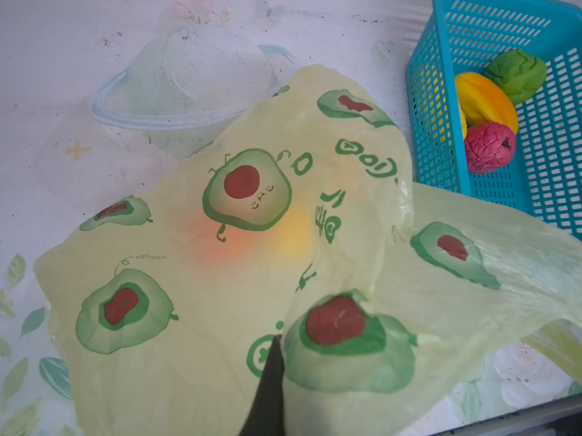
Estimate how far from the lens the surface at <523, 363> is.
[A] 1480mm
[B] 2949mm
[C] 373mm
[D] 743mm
C
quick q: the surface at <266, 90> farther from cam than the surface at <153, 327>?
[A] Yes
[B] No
A
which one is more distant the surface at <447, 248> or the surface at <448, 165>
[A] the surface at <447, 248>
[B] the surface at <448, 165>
B
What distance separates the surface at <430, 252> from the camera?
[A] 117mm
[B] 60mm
A
